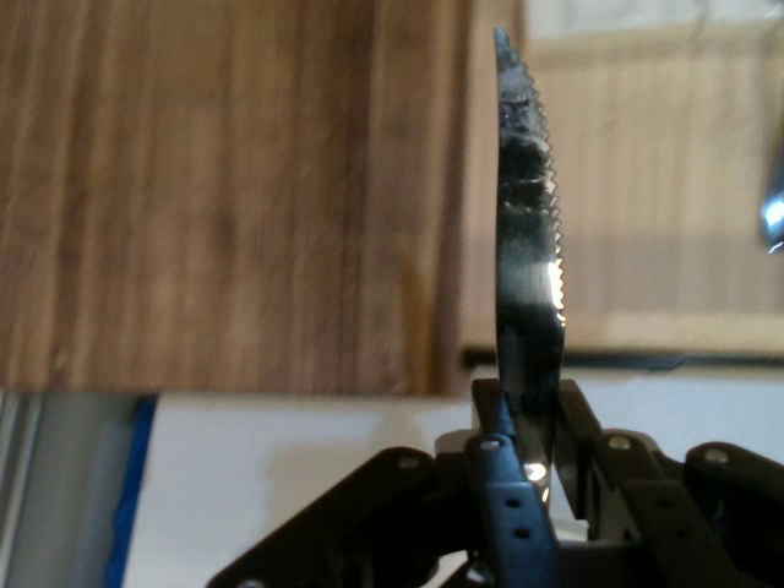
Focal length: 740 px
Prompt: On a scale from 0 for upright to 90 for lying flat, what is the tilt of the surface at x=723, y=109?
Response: 88°

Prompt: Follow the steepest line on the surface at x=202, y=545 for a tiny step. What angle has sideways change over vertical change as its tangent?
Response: 90°

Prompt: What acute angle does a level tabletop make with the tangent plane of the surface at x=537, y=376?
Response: 36°

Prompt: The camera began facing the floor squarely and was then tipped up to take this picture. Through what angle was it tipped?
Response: 16°

